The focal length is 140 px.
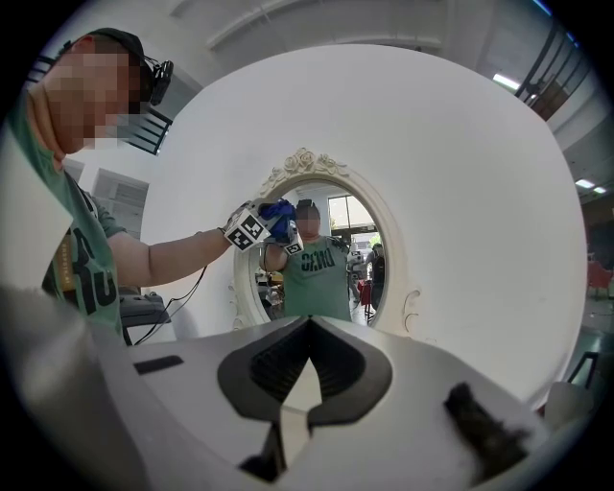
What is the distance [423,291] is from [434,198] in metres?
0.24

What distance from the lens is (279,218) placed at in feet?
1.46

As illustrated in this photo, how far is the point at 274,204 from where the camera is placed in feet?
1.43

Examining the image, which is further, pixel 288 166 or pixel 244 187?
pixel 244 187

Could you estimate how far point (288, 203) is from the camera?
0.44m

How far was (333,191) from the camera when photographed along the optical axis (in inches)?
16.73

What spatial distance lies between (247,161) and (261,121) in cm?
20.1

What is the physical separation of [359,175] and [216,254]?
0.44 meters

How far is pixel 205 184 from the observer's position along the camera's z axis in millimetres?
569

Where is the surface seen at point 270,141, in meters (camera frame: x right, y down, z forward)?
(-0.146, -0.390, 0.460)

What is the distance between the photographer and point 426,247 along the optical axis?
11.88 inches

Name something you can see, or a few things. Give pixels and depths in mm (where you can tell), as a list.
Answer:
- white wall [461,173]
- mirror [336,258]
- cloth [279,209]: 436 mm

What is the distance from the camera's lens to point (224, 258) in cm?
51.5

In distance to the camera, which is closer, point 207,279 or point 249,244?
point 249,244

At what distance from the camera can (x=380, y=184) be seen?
13.51 inches

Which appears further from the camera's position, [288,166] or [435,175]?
[288,166]

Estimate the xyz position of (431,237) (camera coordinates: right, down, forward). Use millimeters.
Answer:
(302, -23, 298)

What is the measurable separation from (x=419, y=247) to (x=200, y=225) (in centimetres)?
81.7
